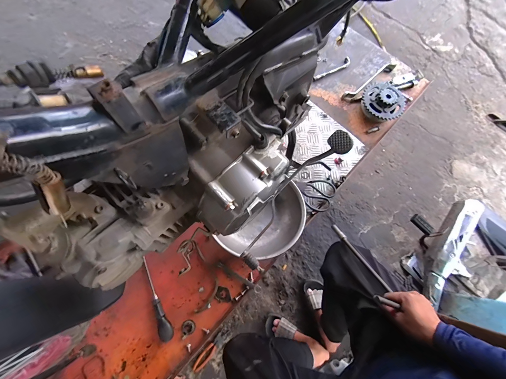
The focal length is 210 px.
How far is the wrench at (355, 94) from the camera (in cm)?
78.1
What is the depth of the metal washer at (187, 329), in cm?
56.7
